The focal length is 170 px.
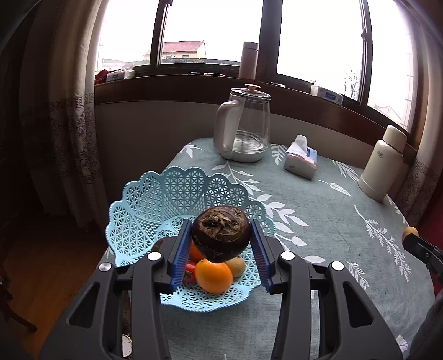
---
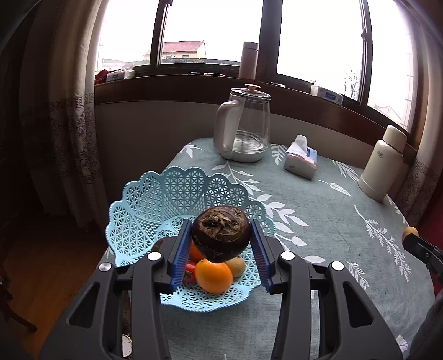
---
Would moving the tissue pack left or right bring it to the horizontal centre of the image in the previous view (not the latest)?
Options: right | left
left
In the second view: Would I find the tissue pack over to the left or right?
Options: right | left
right
